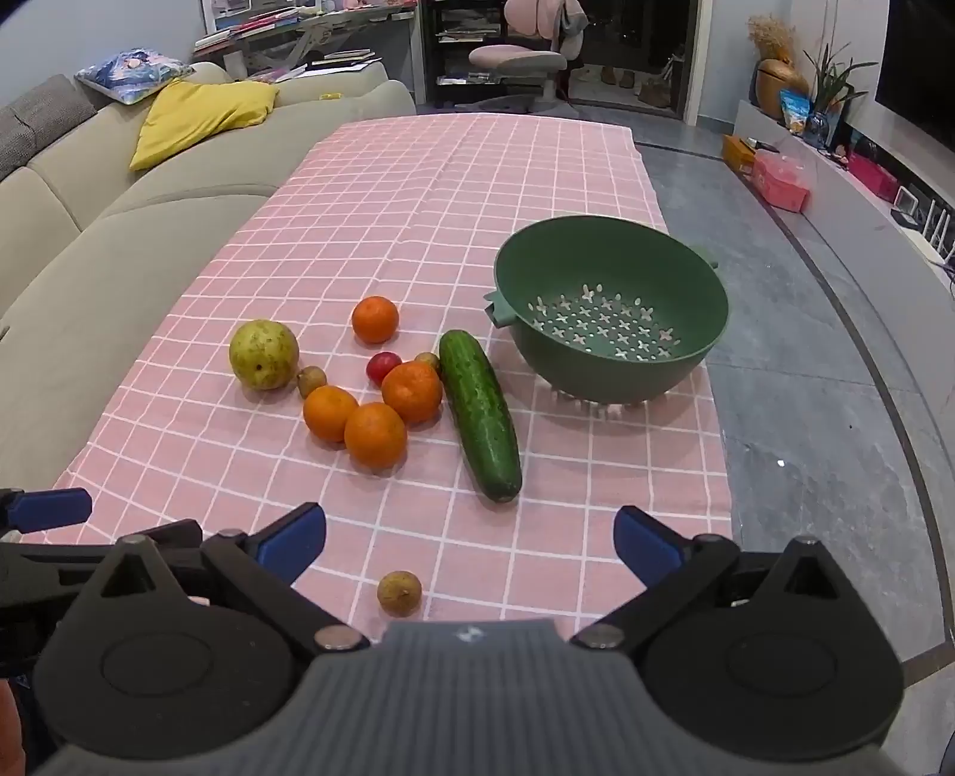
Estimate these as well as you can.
The cucumber at (478, 407) is roughly 3.7 cm across.
Given the small brown round fruit at (399, 588) and the green colander bowl at (608, 305), the farther one from the lens is the green colander bowl.
The z-distance from the camera to the cucumber at (478, 407) is 30.4 cm.
Relative to the camera, the large yellow-green fruit at (263, 348) sits at a depth of 32.8 cm.
The distance separating the large yellow-green fruit at (263, 348) and the yellow cushion at (187, 111) is roughly 123.8 cm.
